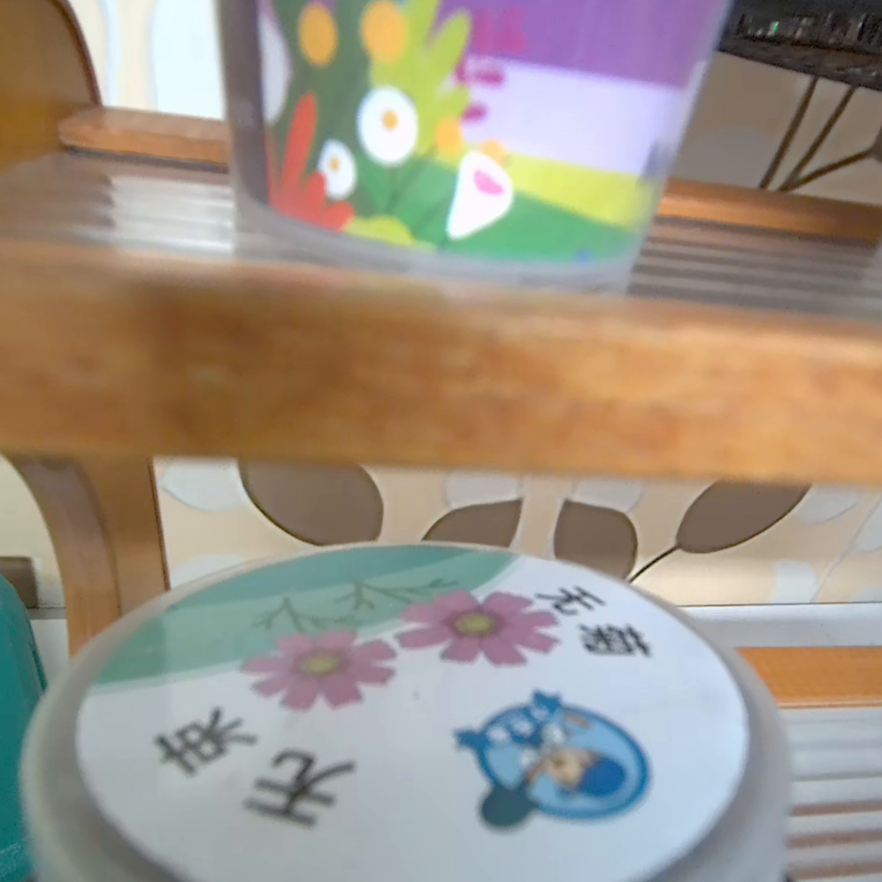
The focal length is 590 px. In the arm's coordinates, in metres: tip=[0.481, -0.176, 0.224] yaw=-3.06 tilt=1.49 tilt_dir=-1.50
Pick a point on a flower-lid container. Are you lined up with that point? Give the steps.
Flower-lid container: at (410, 783)
Where the gripper would land, going straight down: (412, 843)
Error right in the picture: about -0.005 m
Error up in the picture: about -0.018 m, ignoring height (the point only appears above the landing spot because of the viewpoint)
Picture right, in the arm's axes = (cos(yaw), sin(yaw)) = (cos(-3.06), sin(-3.06)) = (-0.997, -0.082)
Picture up, in the arm's axes = (-sin(yaw), cos(yaw)) = (0.082, -0.997)
Move = error right * picture right + error up * picture up = -0.005 * (-0.997, -0.082) + (-0.018) * (0.082, -0.997) = (0.004, 0.018) m
Goal = tip + move = (0.481, -0.176) + (0.004, 0.018) = (0.485, -0.158) m
Length of the move = sqrt(0.004^2 + 0.018^2) = 0.018 m
Lined up (within 0.02 m)? 0.018 < 0.02, so yes
